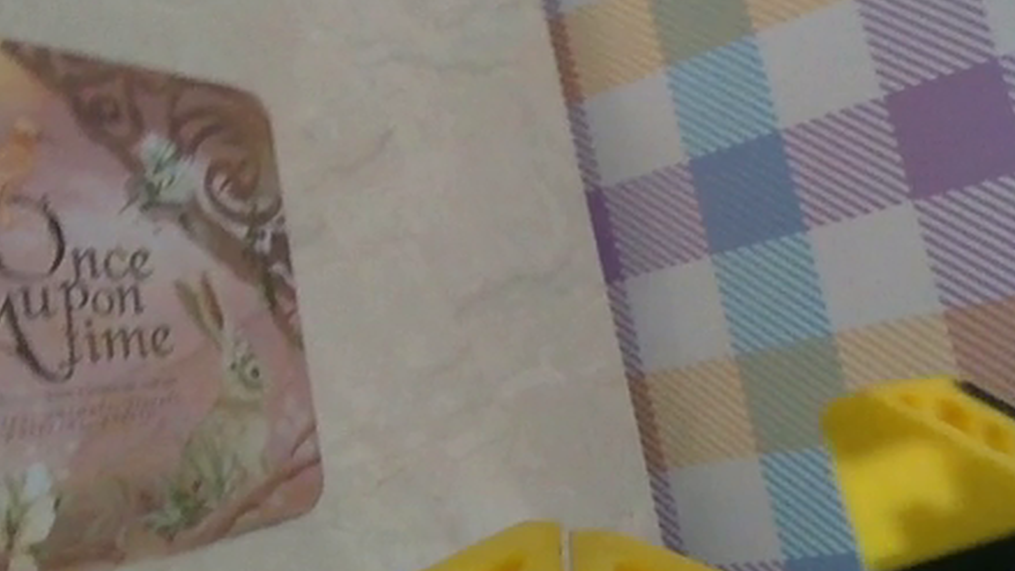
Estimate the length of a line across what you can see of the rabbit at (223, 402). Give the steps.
Physical span ~ 7.1 cm
Endpoints: (221, 303), (225, 495)
Span in pixels = sqrt((225 - 221)**2 + (495 - 303)**2) = 192 px
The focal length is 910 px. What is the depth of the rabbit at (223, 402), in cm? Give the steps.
Depth = focal length * physical span / span in pixels = 910 * 7.1 / 192 = 33.7 cm
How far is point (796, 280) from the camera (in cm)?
76.2
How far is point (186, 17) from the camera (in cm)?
47.6
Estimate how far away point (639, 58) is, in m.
0.84
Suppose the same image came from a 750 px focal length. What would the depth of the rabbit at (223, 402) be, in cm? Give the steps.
Depth = focal length * physical span / span in pixels = 750 * 7.1 / 192 = 27.7 cm
